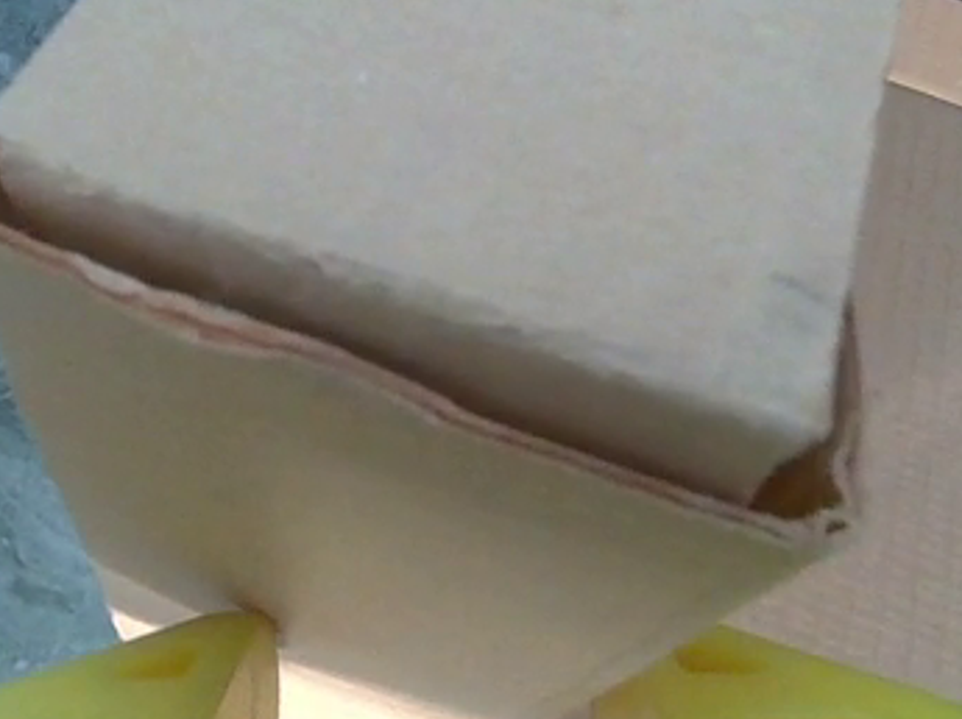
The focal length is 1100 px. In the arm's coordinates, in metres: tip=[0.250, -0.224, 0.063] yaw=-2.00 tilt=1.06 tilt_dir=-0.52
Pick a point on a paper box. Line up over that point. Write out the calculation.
Paper box: at (483, 59)
Where the gripper would land: (427, 666)
Error right in the picture ≈ -0.006 m (measured parallel to the ground, though from here the point appears right of the landing spot)
Error up in the picture ≈ 0.013 m
Picture right, in the arm's axes = (cos(yaw), sin(yaw)) = (cos(-2.00), sin(-2.00)) = (-0.416, -0.909)
Picture up, in the arm's axes = (-sin(yaw), cos(yaw)) = (0.909, -0.416)
Move = error right × picture right + error up × picture up = -0.006 × (-0.416, -0.909) + 0.013 × (0.909, -0.416) = (0.014, 0.000) m
Goal = tip + move = (0.250, -0.224) + (0.014, 0.000) = (0.264, -0.224) m
Length of the move = √(0.014² + 0.000²) = 0.014 m
Lined up to begin with (within 0.02 m)? 0.014 < 0.02, so yes
